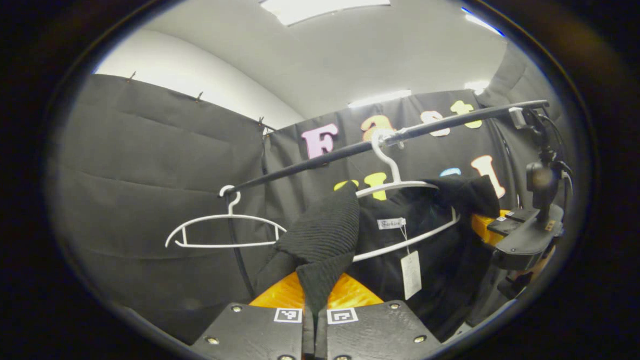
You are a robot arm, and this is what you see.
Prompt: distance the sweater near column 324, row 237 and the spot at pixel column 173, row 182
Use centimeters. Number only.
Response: 101.1

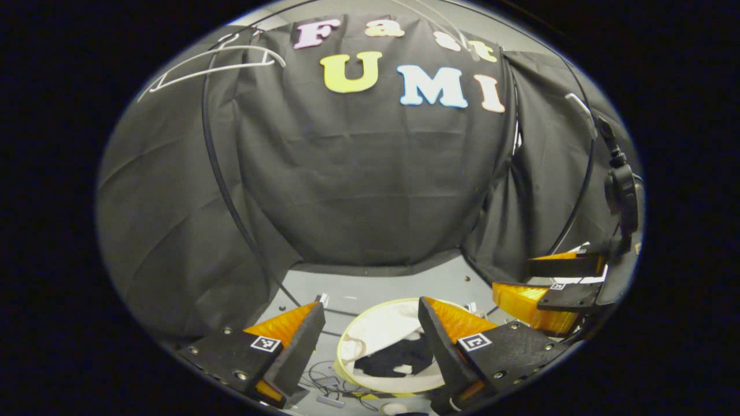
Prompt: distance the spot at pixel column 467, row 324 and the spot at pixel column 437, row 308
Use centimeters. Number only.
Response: 3.0

